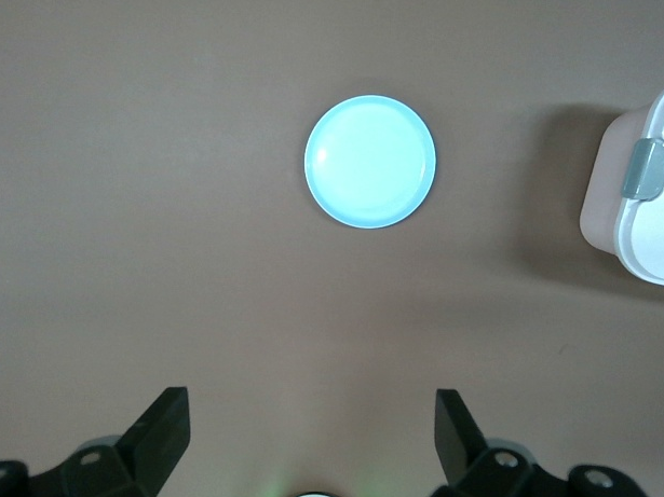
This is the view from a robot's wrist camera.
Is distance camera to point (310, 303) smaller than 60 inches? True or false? True
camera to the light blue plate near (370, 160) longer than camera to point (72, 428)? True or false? False
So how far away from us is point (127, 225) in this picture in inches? 25.4 inches
